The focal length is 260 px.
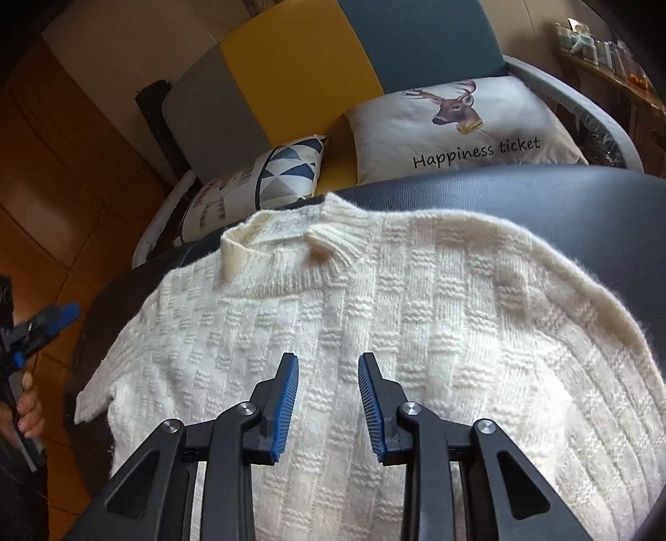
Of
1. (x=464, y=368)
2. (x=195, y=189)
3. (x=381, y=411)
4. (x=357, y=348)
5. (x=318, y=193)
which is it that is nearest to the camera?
(x=381, y=411)

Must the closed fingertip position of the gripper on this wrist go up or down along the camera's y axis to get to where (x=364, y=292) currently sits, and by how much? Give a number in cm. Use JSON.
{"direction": "up", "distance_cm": 3.5}

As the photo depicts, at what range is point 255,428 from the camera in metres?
0.073

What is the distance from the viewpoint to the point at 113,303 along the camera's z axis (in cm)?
51.8

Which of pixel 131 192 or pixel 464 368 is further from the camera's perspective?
pixel 131 192

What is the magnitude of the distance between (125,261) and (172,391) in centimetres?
124.7

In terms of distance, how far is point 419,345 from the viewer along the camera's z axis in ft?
0.419

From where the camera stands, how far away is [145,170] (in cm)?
109.8

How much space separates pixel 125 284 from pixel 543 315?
0.766 m

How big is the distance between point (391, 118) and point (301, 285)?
1.529 feet

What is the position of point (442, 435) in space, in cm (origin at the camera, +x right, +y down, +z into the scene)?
(3.4, 4.3, 6.2)

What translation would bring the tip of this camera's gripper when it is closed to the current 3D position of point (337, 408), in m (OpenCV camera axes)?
(0.004, 0.027, -0.001)

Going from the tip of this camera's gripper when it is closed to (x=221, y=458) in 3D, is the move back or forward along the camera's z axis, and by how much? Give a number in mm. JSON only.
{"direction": "back", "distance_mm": 75}

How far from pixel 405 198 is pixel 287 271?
124 mm

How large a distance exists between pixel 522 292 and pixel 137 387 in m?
0.363

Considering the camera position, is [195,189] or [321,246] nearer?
[321,246]

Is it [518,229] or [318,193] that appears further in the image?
[318,193]

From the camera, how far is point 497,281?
121 millimetres

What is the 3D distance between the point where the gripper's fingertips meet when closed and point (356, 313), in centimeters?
3.5

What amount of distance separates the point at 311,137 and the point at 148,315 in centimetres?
62.8

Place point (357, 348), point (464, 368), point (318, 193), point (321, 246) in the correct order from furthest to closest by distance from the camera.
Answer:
point (318, 193), point (321, 246), point (357, 348), point (464, 368)

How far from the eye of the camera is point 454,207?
7.35 inches

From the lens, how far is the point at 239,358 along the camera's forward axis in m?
0.173

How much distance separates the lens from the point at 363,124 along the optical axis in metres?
0.493

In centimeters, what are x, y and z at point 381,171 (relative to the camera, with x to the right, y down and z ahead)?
(10.6, -23.4, 46.0)

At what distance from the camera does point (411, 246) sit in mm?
164

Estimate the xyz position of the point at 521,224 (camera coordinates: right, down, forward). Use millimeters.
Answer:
(148, -50, 150)
